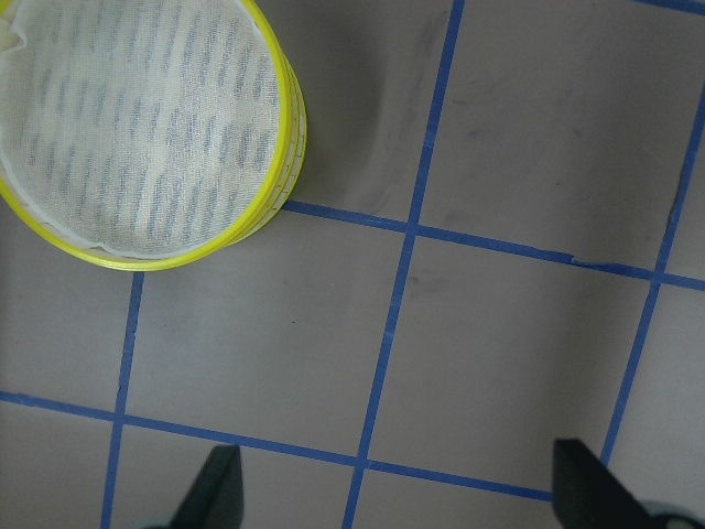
So how far away from us is point <579, 282> in this picture? (in centimetres)

48.2

How far away from the viewer does point <203, 308> sit? (in centimetres)

48.8

Report the point-to-point distance between point <324, 433> and point <641, 146>. (in centimetres)

40.5

What's the distance to point <542, 330> from the camera position? (in centimetres)

49.0

In this picture, how far from the camera is point <17, 335>? (in centimetres)

49.3

